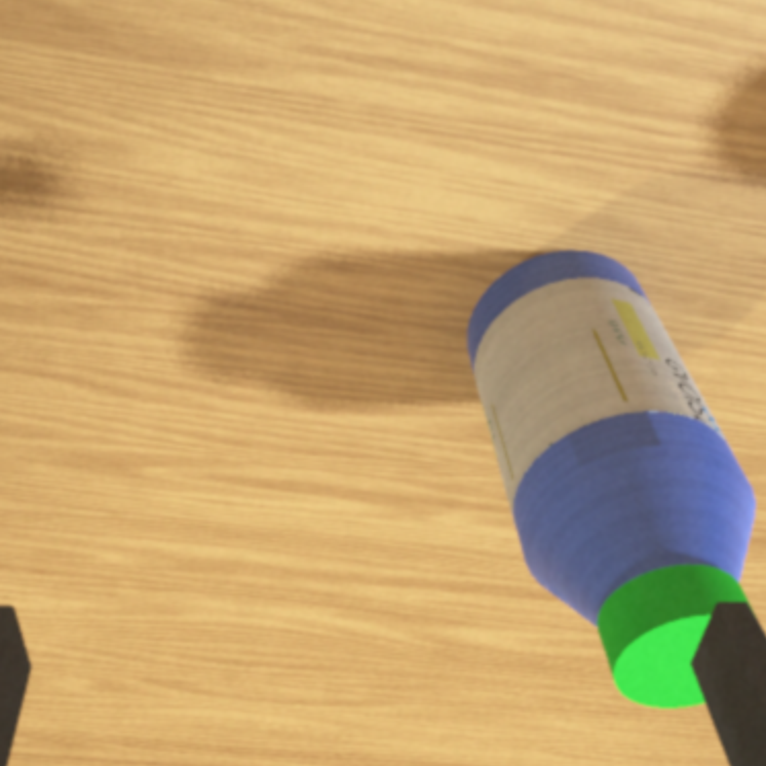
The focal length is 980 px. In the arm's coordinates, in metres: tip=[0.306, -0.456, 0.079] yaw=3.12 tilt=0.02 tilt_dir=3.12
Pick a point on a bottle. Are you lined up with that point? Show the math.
Bottle: pixel (610, 465)
Going straight down, the gripper lands at: (320, 183)
Gap right in the picture ≈ 0.058 m
Gap up in the picture ≈ -0.023 m
Picture right, in the arm's axes = (cos(yaw), sin(yaw)) = (cos(3.12), sin(3.12)) = (-1.000, 0.022)
Picture up, in the arm's axes = (-sin(yaw), cos(yaw)) = (-0.022, -1.000)
Move = gap right * picture right + gap up * picture up = 0.058 * (-1.000, 0.022) + (-0.023) * (-0.022, -1.000) = (-0.057, 0.024) m
New position = tip + move = (0.306, -0.456) + (-0.057, 0.024) = (0.249, -0.432) m
Length of the move = sqrt((-0.057)^2 + 0.024^2) = 0.062 m
Lined up (within 0.02 m)? 0.062 >= 0.02, so no
